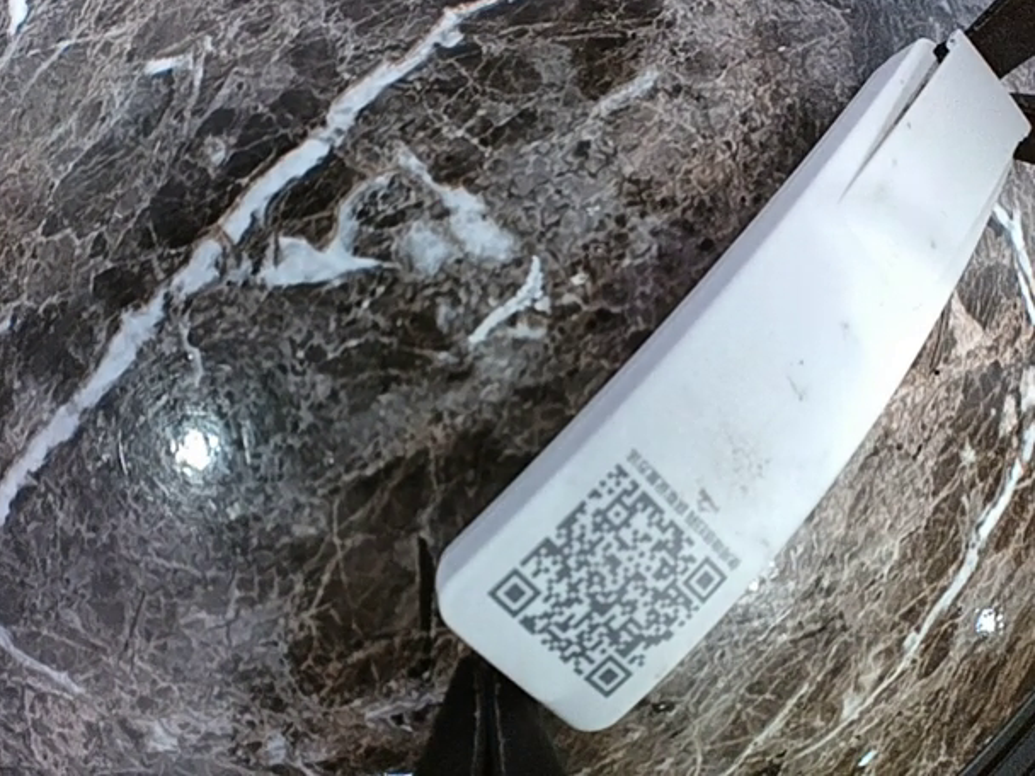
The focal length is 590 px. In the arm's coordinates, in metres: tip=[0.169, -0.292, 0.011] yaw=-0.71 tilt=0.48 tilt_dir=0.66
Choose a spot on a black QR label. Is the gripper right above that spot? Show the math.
Black QR label: at (605, 589)
Where the gripper would land: (488, 672)
Gap right in the image ≈ 0.015 m
Gap up in the image ≈ 0.022 m
Image right, in the arm's axes = (cos(yaw), sin(yaw)) = (cos(-0.71), sin(-0.71)) = (0.758, -0.652)
Image up, in the arm's axes = (-sin(yaw), cos(yaw)) = (0.652, 0.758)
Move = gap right × image right + gap up × image up = 0.015 × (0.758, -0.652) + 0.022 × (0.652, 0.758) = (0.026, 0.007) m
New position = tip + move = (0.169, -0.292) + (0.026, 0.007) = (0.195, -0.285) m
Distance to move = √(0.026² + 0.007²) = 0.027 m
Lined up (within 0.02 m)? 0.027 ≥ 0.02, so no
